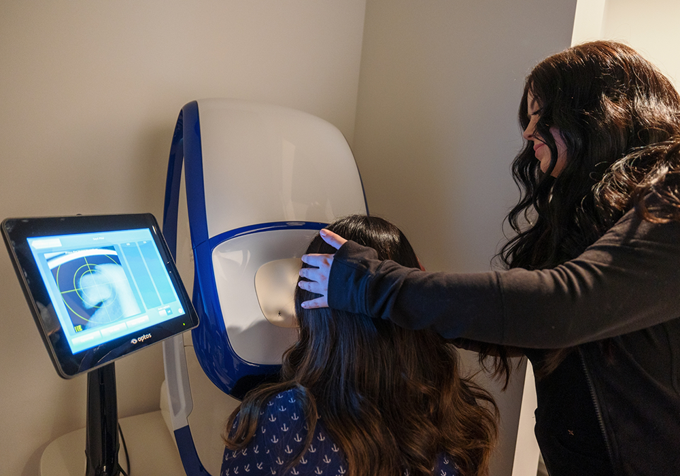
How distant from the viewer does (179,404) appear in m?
1.05

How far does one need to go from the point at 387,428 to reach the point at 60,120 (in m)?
1.04

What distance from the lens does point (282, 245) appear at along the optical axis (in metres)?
1.07

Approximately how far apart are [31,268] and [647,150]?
0.94 m

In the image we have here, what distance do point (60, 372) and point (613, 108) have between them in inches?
37.0

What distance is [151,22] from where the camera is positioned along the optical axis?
123 cm

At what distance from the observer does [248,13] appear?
1396 mm

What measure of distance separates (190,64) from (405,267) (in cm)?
95

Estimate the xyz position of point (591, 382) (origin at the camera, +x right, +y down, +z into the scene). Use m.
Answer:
(0.42, 0.24, 0.78)

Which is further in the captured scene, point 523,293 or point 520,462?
point 520,462

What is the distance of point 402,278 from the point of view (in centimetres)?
70

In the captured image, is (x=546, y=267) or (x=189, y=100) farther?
(x=189, y=100)

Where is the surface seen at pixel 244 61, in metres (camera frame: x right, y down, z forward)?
(-0.29, -0.54, 1.42)

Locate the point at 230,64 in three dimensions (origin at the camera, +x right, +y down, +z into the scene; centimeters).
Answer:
(-33, -52, 139)

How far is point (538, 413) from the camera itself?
0.90 meters

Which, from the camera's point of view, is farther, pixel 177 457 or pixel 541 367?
pixel 177 457

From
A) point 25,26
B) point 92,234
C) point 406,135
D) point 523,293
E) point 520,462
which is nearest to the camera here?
point 523,293

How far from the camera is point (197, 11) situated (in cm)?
130

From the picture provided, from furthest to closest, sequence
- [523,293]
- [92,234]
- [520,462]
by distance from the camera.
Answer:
1. [520,462]
2. [92,234]
3. [523,293]

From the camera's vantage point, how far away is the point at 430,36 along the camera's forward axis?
143 cm

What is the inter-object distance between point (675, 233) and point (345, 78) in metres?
1.28

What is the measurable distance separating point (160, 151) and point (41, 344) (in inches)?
23.2

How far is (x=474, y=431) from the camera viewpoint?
2.90ft
